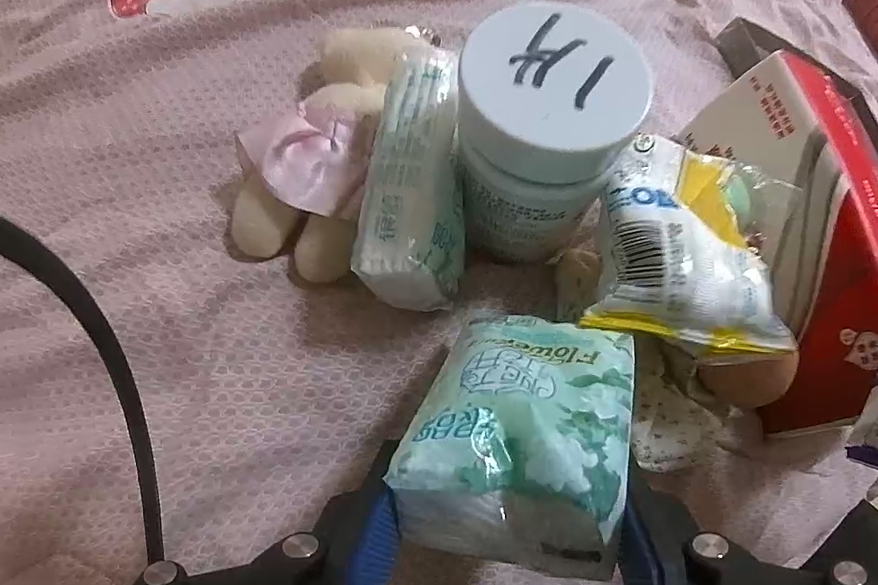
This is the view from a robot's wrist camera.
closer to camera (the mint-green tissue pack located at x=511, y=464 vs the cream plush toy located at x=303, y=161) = the mint-green tissue pack
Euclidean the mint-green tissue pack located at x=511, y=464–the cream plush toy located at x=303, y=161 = 4.7 inches
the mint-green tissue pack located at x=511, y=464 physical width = 1.9 inches
